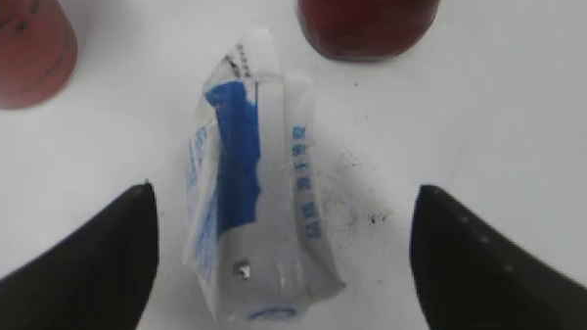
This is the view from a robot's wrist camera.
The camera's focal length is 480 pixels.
[INFO] the milk seen at column 255, row 207 forward distance from tips along the approach axis: 7 millimetres
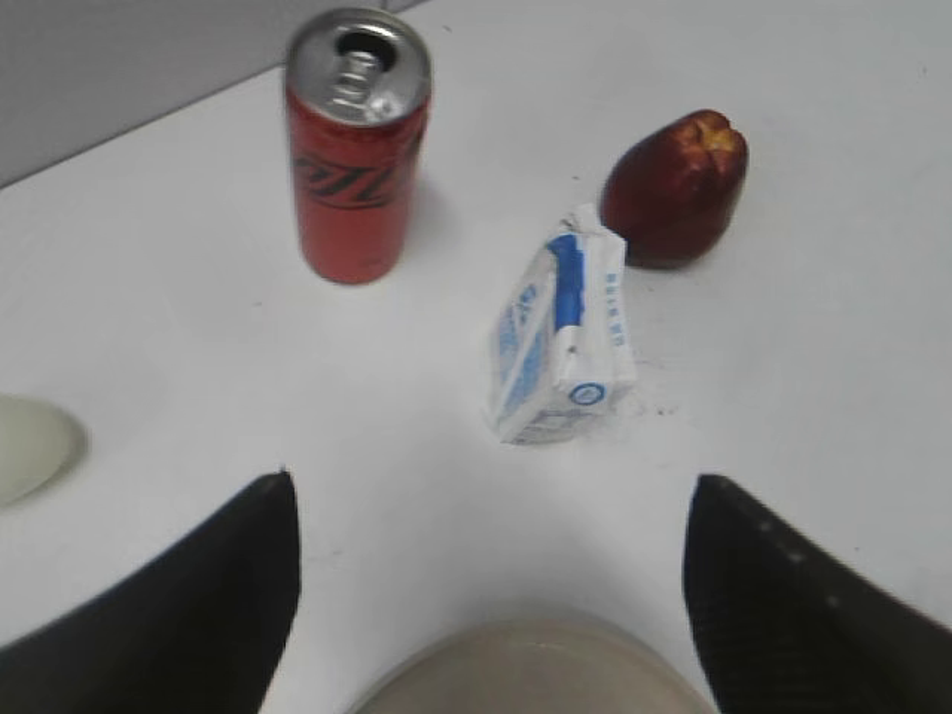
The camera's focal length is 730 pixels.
[INFO] the tall red soda can forward distance from tips along the approach axis: 187 millimetres
